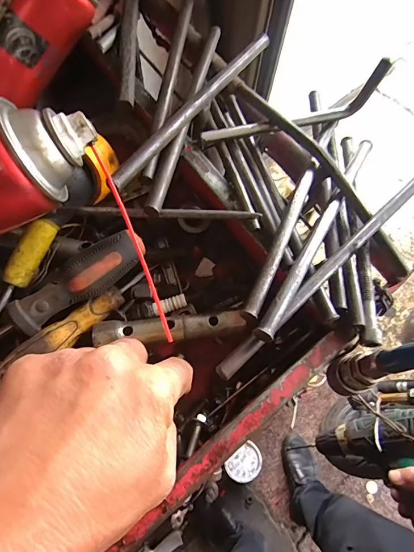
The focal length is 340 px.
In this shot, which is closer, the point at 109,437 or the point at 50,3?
the point at 109,437

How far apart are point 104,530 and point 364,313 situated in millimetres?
180

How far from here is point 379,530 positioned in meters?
0.582

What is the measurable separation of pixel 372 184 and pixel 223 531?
1.639 meters

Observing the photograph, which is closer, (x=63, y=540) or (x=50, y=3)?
(x=63, y=540)

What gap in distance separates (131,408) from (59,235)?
159 millimetres

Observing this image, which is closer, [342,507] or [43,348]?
[43,348]

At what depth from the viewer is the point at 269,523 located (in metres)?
1.134

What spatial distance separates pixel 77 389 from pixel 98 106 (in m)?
0.228

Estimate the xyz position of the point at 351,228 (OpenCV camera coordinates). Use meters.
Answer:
(0.104, -0.035, 0.243)

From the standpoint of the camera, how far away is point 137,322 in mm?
232

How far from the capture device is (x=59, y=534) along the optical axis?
0.126 meters

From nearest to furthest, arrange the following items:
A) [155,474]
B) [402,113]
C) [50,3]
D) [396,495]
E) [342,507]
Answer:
1. [155,474]
2. [50,3]
3. [396,495]
4. [342,507]
5. [402,113]

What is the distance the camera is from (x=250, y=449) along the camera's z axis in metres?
1.103

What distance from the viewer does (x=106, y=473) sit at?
5.56 inches

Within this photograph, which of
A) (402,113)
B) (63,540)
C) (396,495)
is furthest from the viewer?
(402,113)

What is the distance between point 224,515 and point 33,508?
116.1cm

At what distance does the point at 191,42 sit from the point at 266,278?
0.225 meters

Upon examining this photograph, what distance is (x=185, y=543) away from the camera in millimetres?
1104

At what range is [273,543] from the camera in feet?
3.654

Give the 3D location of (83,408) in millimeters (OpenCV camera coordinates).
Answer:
(-56, 59, 151)

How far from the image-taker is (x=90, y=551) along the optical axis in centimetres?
13.3

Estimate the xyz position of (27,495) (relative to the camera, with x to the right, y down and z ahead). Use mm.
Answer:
(-69, 85, 130)
